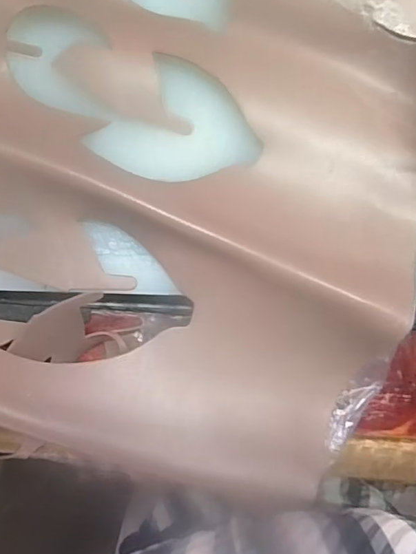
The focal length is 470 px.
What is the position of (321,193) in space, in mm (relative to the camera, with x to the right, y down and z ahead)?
(90, -71, 400)

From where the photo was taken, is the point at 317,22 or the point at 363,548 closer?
the point at 363,548

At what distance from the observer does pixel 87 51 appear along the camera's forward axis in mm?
389

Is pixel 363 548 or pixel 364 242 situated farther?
pixel 364 242

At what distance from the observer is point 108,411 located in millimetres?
381

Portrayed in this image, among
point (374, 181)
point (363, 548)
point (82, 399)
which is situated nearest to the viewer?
point (363, 548)

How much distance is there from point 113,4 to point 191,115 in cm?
12.1

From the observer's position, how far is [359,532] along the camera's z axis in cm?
26.0

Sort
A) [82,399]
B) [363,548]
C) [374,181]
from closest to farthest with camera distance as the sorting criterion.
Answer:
[363,548] → [82,399] → [374,181]

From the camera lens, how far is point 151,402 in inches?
15.18

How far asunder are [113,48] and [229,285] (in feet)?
0.742

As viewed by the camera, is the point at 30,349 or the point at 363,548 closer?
the point at 363,548

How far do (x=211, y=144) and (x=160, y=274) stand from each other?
121mm

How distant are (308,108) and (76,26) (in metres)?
0.214

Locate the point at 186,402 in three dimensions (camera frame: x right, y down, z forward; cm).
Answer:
(-2.0, 10.0, 38.9)

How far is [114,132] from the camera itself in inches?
15.70

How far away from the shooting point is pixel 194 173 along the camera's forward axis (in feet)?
1.314

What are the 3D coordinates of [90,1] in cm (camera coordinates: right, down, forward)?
(-10.5, -24.3, 39.2)

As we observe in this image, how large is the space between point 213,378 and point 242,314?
5.7 cm

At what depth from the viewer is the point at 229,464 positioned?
1.259 ft

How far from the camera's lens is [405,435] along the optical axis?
0.464 metres

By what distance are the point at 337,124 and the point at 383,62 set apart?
0.060m

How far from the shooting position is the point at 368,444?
17.54 inches
